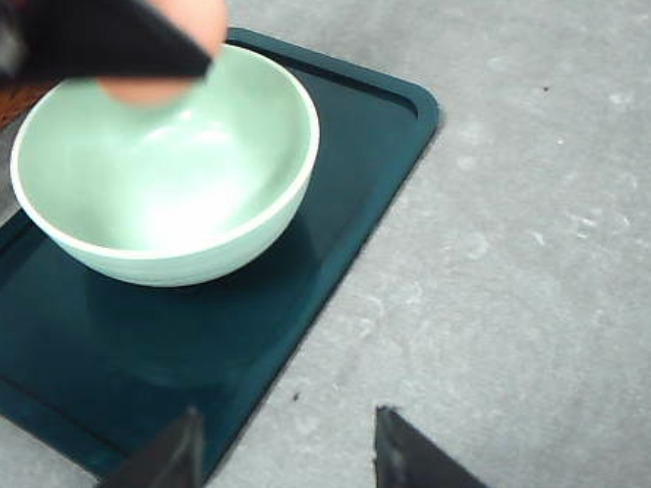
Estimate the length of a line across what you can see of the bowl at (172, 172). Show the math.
Physical size ≈ 12.4 cm
Edges: (20, 206), (318, 142)
Size in pixels = √((318 − 20)² + (206 − 142)²) = 305 px
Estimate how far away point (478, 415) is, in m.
0.277
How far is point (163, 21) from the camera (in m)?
0.231
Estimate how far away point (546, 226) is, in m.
0.331
